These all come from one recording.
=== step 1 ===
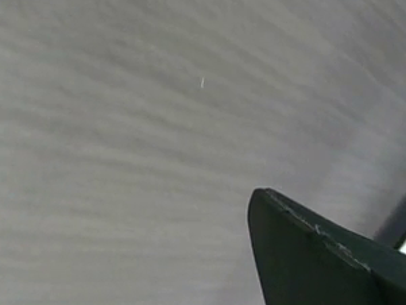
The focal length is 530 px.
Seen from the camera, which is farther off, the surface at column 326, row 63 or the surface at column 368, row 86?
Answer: The surface at column 368, row 86.
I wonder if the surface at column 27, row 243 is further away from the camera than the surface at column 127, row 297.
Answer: No.
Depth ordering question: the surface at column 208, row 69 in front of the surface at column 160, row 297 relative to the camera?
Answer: Yes.
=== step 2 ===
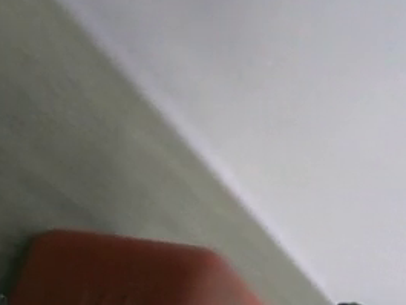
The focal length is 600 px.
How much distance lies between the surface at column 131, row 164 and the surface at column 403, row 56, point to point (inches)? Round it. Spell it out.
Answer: Four inches.
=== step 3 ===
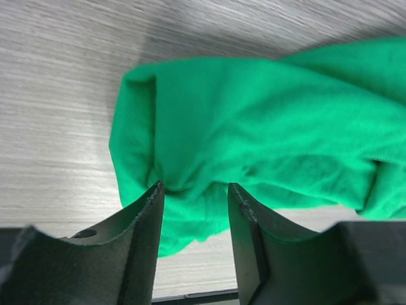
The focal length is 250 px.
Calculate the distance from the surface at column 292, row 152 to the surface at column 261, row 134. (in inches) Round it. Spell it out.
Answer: Two inches.
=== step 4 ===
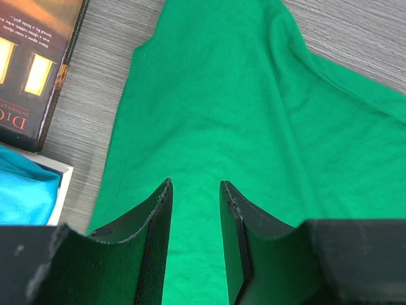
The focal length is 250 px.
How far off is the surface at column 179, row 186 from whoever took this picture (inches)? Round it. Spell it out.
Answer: Eleven inches.
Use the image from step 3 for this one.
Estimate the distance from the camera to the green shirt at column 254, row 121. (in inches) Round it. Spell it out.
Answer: Seven inches.
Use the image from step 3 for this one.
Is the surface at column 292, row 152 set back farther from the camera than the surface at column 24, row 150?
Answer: Yes.
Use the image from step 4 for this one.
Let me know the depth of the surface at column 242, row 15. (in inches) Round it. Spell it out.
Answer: Ten inches.
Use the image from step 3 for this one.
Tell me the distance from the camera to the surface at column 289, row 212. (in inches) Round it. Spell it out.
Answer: Twelve inches.
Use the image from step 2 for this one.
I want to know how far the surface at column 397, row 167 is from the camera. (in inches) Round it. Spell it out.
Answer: Nine inches.
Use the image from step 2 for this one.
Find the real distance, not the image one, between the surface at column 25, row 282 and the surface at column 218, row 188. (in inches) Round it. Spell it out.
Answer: Five inches.
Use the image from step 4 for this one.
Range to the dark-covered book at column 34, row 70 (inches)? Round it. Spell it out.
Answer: Nine inches.
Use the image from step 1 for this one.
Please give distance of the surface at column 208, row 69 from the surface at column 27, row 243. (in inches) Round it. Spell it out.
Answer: Six inches.
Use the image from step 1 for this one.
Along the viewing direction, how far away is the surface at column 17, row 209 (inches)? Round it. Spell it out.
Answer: Eleven inches.
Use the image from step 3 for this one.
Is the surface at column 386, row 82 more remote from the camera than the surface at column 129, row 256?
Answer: Yes.
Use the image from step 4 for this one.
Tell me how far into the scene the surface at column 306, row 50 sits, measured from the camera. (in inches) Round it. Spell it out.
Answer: Ten inches.
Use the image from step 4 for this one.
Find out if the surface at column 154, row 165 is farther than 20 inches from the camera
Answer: No.
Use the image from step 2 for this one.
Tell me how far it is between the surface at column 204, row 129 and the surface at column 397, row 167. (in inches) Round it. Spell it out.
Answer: Three inches.
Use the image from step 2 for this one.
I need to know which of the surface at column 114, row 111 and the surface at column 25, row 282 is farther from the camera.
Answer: The surface at column 114, row 111.
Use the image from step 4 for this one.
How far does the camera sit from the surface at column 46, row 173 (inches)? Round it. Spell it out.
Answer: Nine inches.
